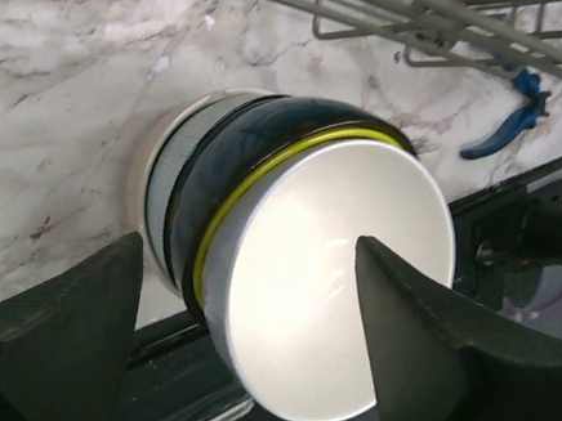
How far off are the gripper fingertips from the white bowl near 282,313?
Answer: 0.085m
